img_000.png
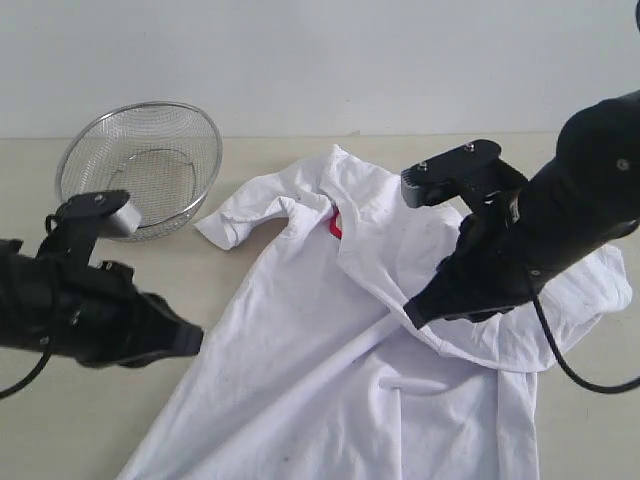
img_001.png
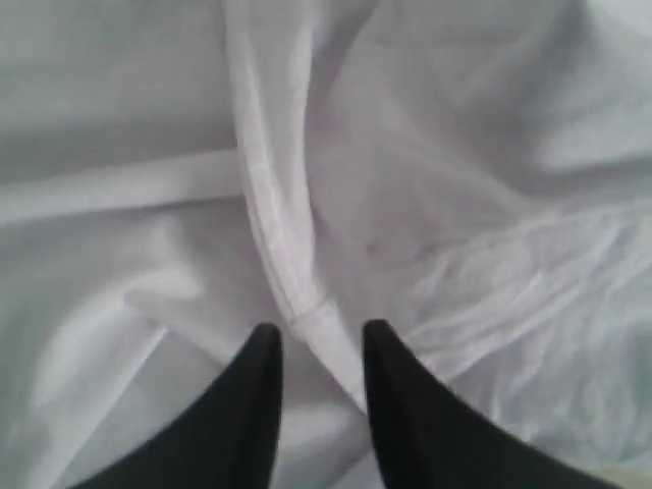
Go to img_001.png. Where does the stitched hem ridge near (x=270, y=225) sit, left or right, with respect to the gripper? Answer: left
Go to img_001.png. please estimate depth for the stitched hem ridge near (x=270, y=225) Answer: 0.213 m
